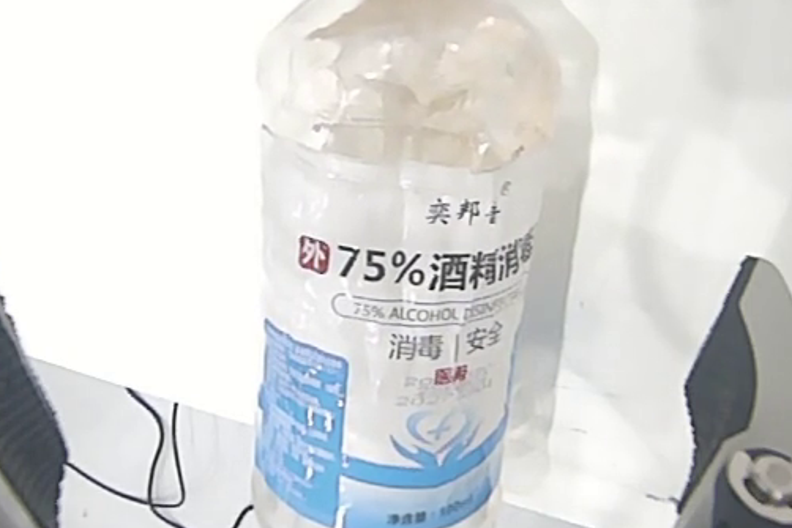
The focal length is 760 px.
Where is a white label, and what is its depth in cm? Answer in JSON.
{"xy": [398, 275], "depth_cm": 15.3}
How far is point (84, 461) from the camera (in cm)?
130.0
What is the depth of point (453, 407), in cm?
16.5
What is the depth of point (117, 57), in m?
0.24
